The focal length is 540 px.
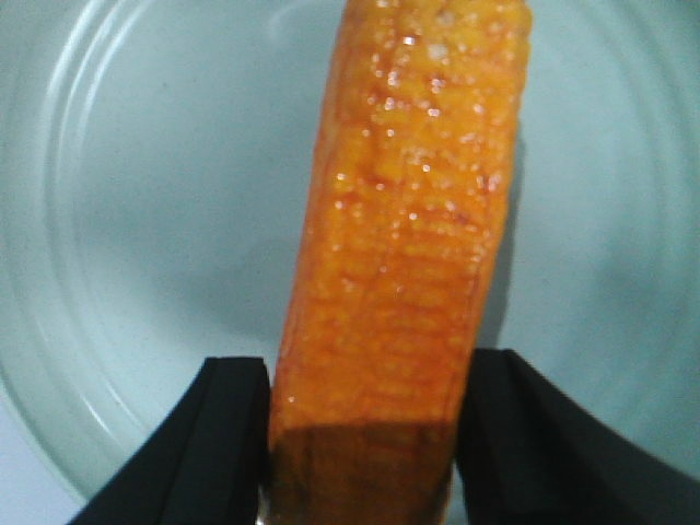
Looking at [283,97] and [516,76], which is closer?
[516,76]

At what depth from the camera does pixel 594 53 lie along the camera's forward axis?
0.403 ft

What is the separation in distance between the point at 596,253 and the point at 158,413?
0.13 m

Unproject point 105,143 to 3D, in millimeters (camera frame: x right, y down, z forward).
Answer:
(-67, -29, 150)

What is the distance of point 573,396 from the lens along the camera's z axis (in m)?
0.13

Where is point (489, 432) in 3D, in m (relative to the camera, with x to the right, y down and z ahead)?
(0.024, 0.031, 0.093)

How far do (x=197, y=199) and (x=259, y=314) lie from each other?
3.6cm

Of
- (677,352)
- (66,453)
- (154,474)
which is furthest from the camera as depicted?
(66,453)

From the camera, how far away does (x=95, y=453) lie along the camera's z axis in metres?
0.15

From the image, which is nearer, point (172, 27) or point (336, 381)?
point (336, 381)

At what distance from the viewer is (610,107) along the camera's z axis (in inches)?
4.87

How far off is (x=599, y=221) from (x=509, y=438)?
0.204ft

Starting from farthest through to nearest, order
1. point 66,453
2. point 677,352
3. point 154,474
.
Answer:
point 66,453 > point 677,352 > point 154,474

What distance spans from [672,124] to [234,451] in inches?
4.43

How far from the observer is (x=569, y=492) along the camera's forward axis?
3.10 inches

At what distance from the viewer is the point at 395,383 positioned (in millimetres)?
97

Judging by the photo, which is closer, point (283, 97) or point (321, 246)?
point (321, 246)

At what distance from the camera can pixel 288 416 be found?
0.331ft

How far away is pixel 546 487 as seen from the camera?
0.266 feet

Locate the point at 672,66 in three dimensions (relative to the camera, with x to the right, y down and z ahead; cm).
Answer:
(7.0, -3.9, 11.7)

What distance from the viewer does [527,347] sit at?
0.444ft

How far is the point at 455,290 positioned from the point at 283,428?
0.04m

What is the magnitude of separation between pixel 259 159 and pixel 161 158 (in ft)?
0.09
